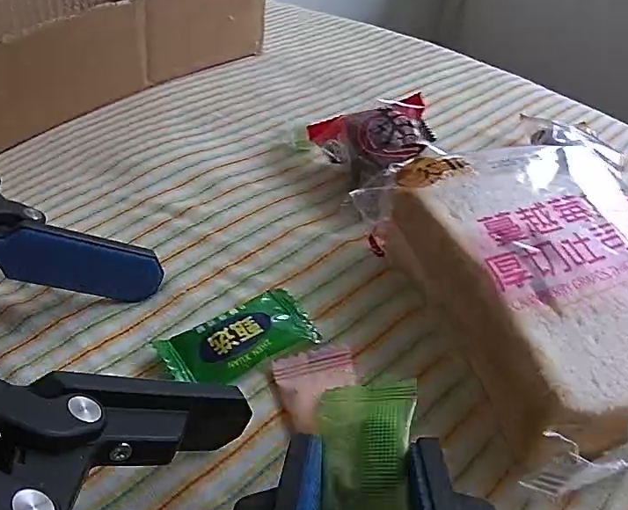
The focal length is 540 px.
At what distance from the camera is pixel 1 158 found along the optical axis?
0.821 feet

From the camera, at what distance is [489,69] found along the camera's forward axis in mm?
363

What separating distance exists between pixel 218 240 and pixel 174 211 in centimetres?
2.7

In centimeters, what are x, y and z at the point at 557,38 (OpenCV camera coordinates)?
(34.3, -32.5, 68.8)

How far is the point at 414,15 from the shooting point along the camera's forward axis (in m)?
0.767

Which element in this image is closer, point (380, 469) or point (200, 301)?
point (380, 469)

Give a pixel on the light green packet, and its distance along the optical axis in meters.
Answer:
(365, 462), 0.115 meters

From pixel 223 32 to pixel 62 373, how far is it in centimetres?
28.4

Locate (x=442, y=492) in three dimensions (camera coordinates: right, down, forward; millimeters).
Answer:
(23, 43, 89)

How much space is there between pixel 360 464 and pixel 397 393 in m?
0.019

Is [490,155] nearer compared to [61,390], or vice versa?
[61,390]

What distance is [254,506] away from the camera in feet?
0.300

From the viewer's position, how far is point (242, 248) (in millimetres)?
194

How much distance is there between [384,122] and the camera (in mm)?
215

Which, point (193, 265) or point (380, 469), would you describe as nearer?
point (380, 469)

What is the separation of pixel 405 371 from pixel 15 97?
23.5cm

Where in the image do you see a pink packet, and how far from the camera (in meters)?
(310,375), 0.150 meters

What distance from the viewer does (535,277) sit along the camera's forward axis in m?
0.138

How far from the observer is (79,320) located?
163mm
